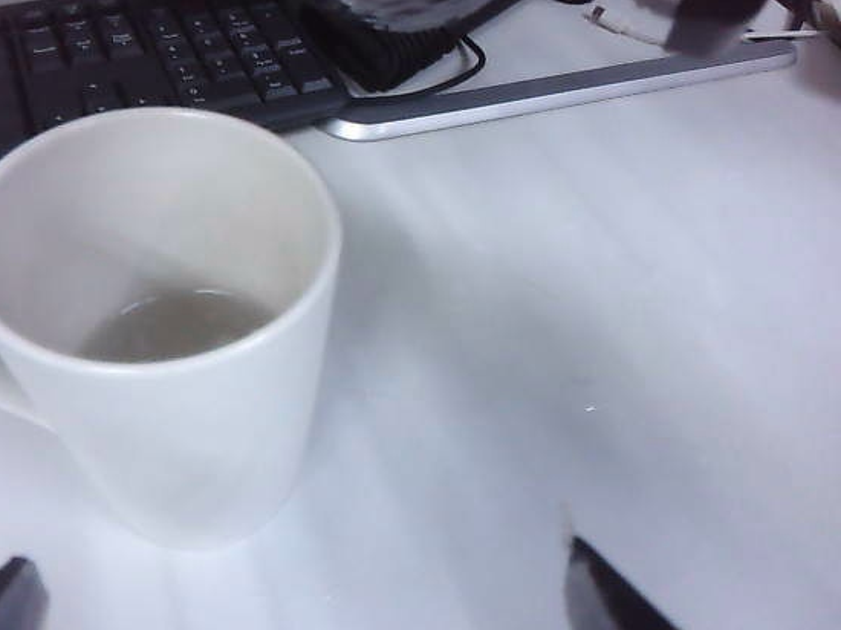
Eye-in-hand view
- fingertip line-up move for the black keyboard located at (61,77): Left 13.7 centimetres, up 0.8 centimetres.
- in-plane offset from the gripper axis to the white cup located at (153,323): Left 6.1 centimetres, down 4.0 centimetres.
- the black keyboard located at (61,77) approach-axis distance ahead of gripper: 27.3 centimetres.
